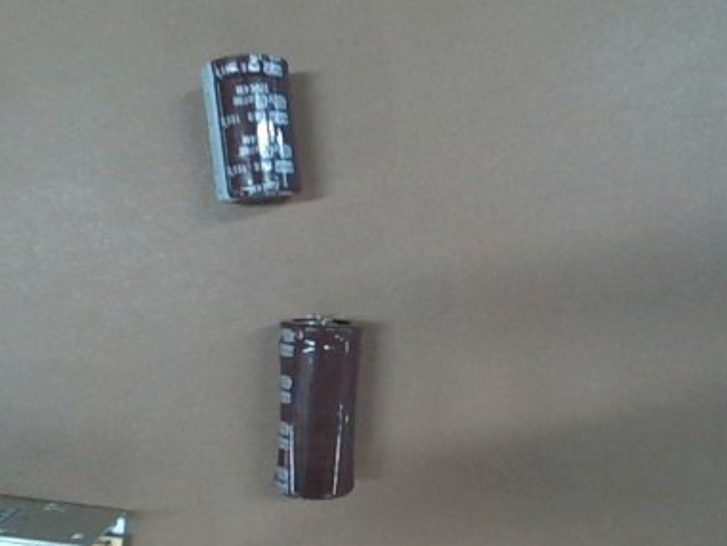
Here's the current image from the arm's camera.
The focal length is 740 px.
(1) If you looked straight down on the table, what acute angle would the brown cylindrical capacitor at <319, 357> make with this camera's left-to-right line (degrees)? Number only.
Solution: 87
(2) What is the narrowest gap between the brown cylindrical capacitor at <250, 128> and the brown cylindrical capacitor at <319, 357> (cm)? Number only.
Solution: 4.1
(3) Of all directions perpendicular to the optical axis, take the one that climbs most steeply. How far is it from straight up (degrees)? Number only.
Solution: 89
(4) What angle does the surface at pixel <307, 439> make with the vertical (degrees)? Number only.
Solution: 87
